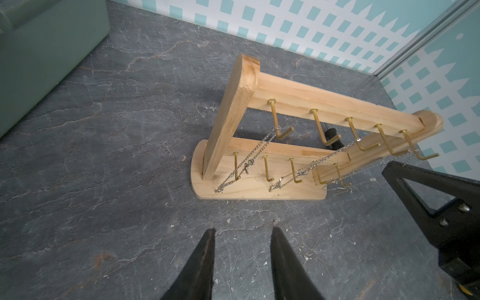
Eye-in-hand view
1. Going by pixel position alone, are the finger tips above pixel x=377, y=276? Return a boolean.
true
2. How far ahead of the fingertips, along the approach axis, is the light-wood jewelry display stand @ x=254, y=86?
2.0 in
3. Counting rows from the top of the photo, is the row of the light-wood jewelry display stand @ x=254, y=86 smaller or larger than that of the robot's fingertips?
smaller
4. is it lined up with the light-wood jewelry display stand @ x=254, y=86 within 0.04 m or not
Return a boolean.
false
